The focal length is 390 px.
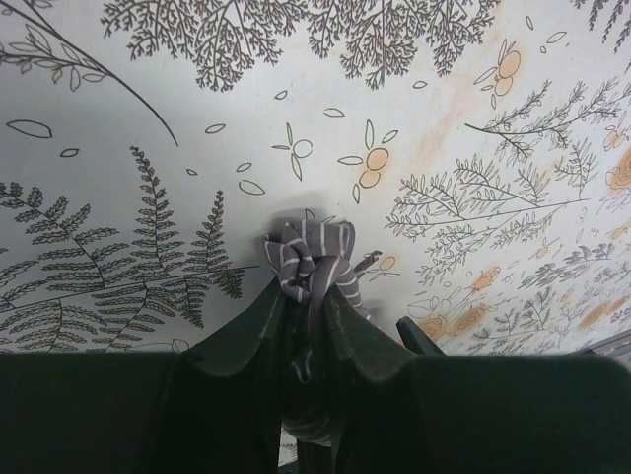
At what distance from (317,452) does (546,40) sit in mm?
198

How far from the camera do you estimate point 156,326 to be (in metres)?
0.143

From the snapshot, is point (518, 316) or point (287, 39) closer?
point (287, 39)

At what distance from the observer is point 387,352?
7.8 centimetres

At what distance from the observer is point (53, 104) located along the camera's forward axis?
0.293ft

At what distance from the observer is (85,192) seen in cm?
10.4

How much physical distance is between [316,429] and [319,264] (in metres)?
0.057

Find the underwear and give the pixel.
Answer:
[311,257]

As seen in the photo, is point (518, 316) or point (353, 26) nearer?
point (353, 26)

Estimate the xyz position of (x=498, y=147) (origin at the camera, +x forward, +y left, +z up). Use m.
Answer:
(0.168, -0.083, 0.040)

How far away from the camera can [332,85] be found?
0.117m

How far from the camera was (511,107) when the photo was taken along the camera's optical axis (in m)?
0.156

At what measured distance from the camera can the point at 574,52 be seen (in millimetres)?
154

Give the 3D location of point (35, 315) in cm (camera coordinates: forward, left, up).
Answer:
(11.9, 8.5, -2.3)

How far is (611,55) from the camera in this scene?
0.540 feet

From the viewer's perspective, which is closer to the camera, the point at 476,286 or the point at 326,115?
the point at 326,115

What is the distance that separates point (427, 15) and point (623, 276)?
0.364 metres

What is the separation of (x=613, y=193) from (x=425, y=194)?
0.539 ft
